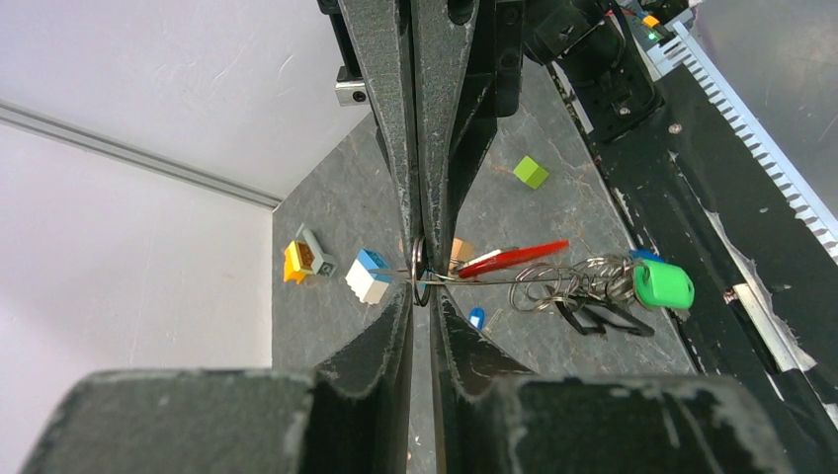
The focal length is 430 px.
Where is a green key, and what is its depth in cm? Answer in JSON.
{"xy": [664, 288], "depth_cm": 19.5}
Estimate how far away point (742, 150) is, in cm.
36.2
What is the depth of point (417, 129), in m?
0.129
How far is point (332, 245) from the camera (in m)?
0.792
